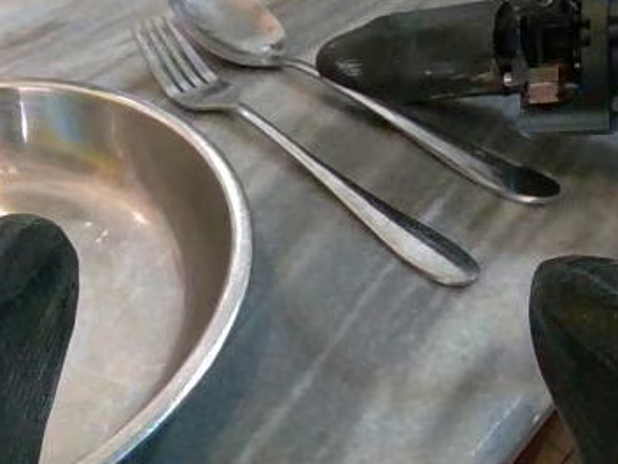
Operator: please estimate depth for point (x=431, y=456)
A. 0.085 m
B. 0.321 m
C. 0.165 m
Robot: C. 0.165 m
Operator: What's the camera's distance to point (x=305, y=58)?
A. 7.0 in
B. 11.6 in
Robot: B. 11.6 in
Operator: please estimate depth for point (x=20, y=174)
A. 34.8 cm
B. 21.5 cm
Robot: B. 21.5 cm
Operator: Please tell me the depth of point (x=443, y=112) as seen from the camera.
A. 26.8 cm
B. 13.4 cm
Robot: A. 26.8 cm
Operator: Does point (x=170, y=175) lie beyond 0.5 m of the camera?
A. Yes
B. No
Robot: B. No
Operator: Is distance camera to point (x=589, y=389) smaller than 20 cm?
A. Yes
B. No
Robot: A. Yes
